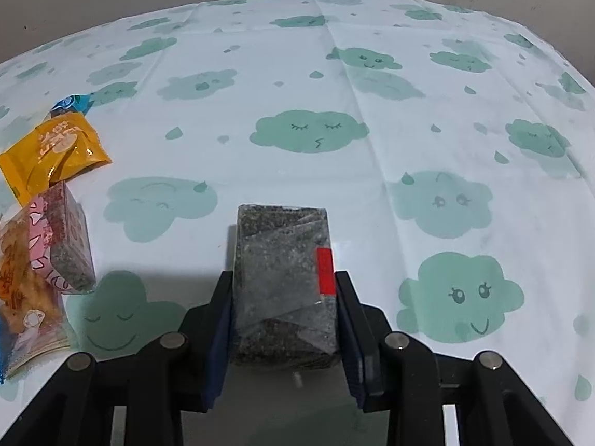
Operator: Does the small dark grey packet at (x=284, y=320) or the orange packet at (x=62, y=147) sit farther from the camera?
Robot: orange packet
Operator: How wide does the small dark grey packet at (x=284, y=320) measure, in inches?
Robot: 1.1
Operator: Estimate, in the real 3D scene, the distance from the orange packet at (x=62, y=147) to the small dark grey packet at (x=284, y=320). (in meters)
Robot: 0.175
